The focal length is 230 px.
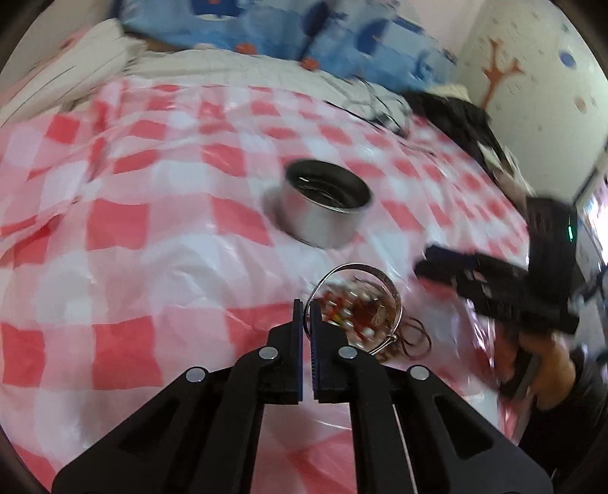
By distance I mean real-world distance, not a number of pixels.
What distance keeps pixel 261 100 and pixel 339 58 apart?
561mm

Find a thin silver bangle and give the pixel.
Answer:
(384,276)

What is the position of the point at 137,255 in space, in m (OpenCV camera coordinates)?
(-0.115, 0.006, 0.135)

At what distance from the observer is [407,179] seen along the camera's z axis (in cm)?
36.6

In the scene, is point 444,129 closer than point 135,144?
No

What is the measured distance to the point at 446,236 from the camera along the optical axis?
0.31 metres

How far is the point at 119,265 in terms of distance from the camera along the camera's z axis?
0.13m

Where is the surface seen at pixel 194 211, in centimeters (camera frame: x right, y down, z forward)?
(-8.7, -3.0, 17.5)

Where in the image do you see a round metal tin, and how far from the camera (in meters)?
(323, 209), 0.203 meters

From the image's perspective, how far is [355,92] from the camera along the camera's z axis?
0.71 meters

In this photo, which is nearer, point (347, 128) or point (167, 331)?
point (167, 331)

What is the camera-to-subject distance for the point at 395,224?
28.0 cm

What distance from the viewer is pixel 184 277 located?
0.15m

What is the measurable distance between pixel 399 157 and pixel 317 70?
1.965 ft

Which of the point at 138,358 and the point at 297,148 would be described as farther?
the point at 297,148

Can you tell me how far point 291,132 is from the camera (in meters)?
0.37

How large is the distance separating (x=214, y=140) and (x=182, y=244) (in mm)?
187

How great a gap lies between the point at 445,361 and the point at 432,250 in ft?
0.38

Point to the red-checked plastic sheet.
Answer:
[152,228]

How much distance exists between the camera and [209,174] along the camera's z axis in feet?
0.71
